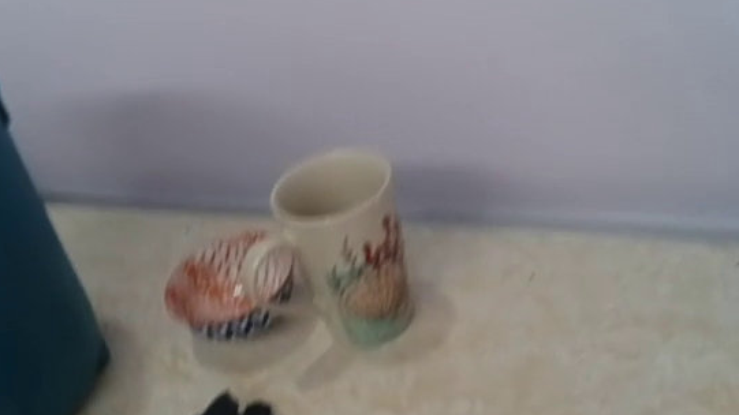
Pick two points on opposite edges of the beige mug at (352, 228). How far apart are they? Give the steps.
True size ≈ 13.4 cm
Opposite edges: (318, 312), (382, 157)
Apparent size = √((382 − 318)² + (312 − 157)²) = 168 px
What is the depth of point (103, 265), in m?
0.762
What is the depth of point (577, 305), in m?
0.546
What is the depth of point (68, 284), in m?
0.559
